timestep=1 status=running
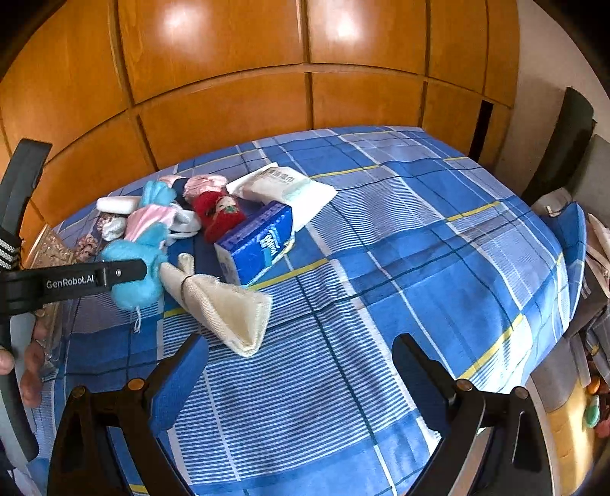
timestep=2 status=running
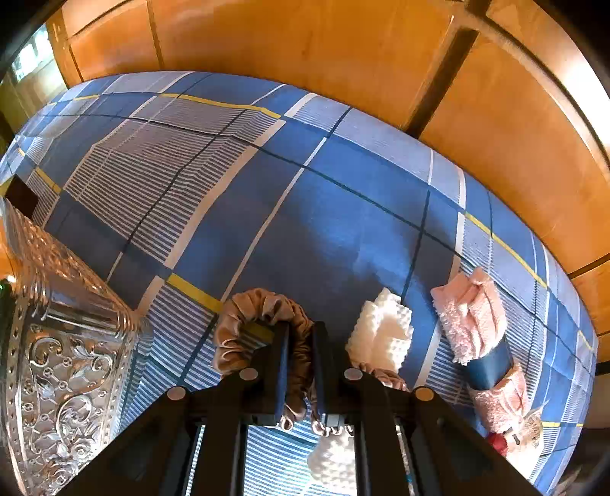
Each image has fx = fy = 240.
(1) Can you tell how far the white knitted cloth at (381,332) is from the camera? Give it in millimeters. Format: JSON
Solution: {"result_mm": 109}
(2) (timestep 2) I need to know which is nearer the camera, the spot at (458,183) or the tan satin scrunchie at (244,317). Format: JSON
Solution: {"result": "tan satin scrunchie at (244,317)"}
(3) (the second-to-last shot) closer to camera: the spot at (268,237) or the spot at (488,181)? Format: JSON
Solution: {"result": "spot at (268,237)"}
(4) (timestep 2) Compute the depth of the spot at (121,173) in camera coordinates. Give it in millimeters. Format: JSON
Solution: {"result_mm": 129}
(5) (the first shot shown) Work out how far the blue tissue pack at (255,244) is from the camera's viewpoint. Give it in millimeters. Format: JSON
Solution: {"result_mm": 183}
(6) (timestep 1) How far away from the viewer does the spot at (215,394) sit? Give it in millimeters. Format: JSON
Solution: {"result_mm": 144}
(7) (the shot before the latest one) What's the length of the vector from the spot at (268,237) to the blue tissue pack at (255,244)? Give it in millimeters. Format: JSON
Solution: {"result_mm": 14}
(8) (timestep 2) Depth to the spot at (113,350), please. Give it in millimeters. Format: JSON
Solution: {"result_mm": 67}
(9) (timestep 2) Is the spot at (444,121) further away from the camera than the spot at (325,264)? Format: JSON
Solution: {"result": true}
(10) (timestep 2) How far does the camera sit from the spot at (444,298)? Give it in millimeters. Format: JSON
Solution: {"result_mm": 116}
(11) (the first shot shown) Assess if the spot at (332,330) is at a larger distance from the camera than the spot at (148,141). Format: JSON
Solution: {"result": false}
